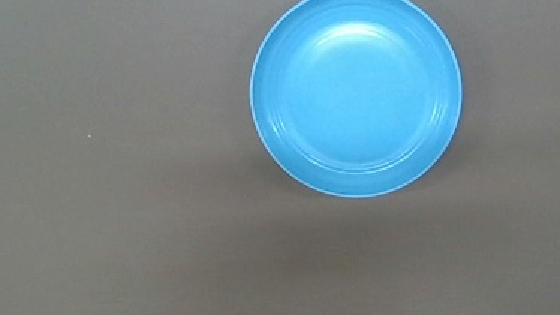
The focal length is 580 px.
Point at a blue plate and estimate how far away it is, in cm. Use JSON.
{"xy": [357, 77], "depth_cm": 55.7}
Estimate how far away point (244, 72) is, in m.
0.567
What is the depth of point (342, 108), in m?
0.563
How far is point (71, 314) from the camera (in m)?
0.619
